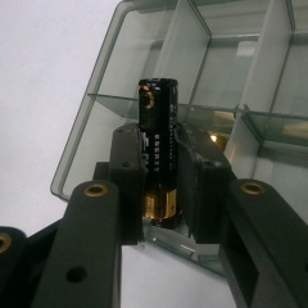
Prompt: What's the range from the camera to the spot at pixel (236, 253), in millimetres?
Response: ~73 millimetres

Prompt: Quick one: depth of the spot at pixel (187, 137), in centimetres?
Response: ~9.2 centimetres

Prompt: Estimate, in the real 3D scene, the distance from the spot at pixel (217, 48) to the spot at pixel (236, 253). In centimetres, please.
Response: ~14.3 centimetres

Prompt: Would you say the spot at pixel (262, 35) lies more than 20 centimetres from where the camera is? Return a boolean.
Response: false

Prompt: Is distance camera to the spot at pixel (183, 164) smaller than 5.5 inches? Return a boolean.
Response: true

